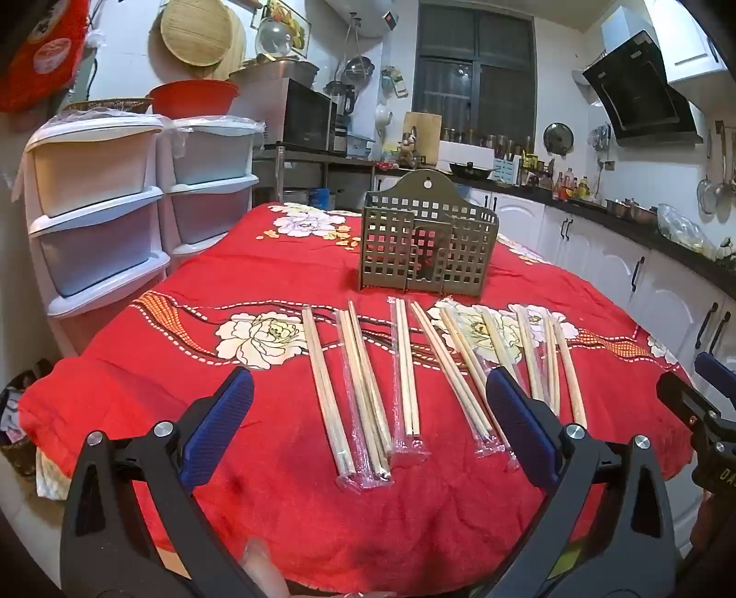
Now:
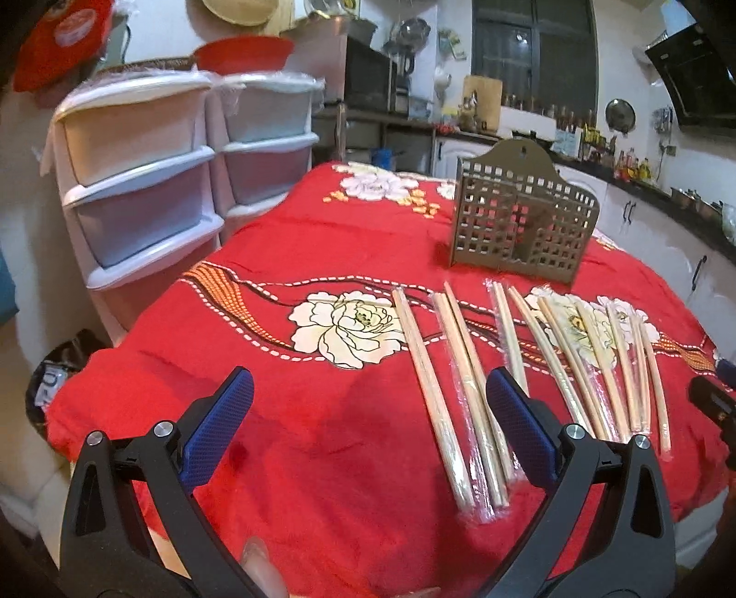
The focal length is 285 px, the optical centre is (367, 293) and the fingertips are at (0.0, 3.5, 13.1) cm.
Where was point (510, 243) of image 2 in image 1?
[413, 264]
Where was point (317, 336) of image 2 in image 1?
[236, 346]
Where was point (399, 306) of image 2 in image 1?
[306, 322]
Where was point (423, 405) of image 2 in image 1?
[315, 396]
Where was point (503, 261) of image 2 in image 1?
[408, 280]
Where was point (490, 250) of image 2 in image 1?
[395, 272]
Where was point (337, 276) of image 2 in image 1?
[258, 300]
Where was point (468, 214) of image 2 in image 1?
[373, 241]
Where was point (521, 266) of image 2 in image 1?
[426, 283]
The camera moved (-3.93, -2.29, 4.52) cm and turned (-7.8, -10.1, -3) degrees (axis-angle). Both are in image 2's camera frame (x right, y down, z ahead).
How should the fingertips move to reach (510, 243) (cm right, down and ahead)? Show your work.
Same point in image 1: (413, 264)
Lens distortion: too large to triangulate
Depth ≈ 29.2 cm
Right of the camera ≈ 16.3 cm
Down from the camera ≈ -5.8 cm
From the fingertips = (right, down, depth) - fingertips = (16.3, -5.8, 29.2) - (0.0, 3.5, 13.1) = (16.3, -9.3, 16.1) cm
Between the fingers? no
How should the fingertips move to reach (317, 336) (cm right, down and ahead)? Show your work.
Same point in image 1: (236, 346)
Lens distortion: too large to triangulate
Depth ≈ 21.3 cm
Right of the camera = (x - centre x) · depth / focal length = (317 - 367) · 21.3 / 285 = -3.7 cm
Down from the camera = (y - centre y) · depth / focal length = (336 - 293) · 21.3 / 285 = 3.2 cm
From the fingertips = (right, down, depth) - fingertips = (-3.7, 3.2, 21.3) - (0.0, 3.5, 13.1) = (-3.7, -0.3, 8.2) cm
Between the fingers? no
